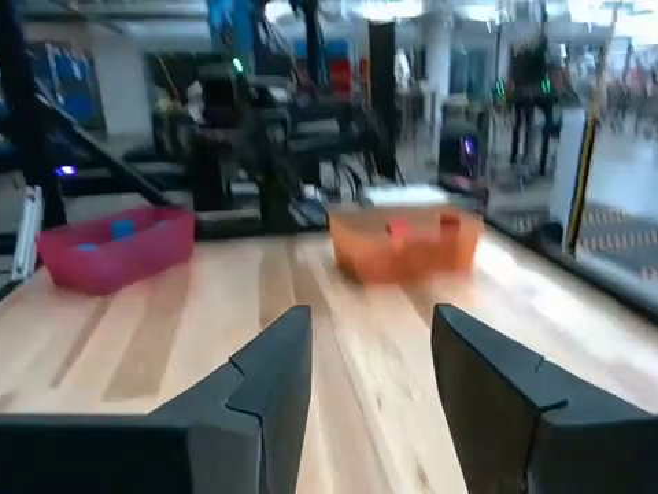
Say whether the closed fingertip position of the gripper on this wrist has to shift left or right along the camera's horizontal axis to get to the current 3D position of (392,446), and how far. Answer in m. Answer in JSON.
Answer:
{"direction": "right", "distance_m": 0.034}

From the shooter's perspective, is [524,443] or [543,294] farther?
[543,294]

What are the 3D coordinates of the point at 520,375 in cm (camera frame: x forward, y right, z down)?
(6.9, 3.0, 2.0)

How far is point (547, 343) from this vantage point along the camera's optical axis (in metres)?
0.42

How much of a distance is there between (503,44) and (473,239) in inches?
153.74

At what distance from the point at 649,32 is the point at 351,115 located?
13.994 ft

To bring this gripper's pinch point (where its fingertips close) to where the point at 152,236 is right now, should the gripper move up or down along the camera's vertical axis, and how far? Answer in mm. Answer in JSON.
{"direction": "up", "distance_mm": 33}

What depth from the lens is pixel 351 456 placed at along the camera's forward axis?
0.30 m

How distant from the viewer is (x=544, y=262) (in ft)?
2.00

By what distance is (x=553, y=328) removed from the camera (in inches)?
17.76

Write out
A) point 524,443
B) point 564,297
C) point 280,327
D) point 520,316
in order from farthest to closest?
point 564,297, point 520,316, point 280,327, point 524,443

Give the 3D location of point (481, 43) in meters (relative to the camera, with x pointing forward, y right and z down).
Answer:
(3.853, 1.329, -1.771)

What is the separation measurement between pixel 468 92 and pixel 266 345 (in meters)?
4.37

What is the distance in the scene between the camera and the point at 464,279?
0.57m

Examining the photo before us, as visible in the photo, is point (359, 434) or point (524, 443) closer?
point (524, 443)

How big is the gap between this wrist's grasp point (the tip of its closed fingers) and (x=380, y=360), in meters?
0.31

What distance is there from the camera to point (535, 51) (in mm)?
3824

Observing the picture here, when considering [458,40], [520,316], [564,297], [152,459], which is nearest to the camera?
[152,459]

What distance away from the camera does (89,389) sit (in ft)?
1.20

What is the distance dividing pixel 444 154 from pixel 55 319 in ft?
13.18

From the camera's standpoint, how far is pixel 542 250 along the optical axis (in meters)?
0.64

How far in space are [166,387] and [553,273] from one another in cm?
48.6

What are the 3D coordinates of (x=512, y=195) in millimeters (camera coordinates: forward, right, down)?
(4042, 1664, -467)

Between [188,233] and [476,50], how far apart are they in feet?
12.88

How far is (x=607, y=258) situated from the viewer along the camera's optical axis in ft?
9.66

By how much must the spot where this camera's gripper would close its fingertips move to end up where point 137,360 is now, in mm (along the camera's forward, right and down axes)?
(295, -185, 85)
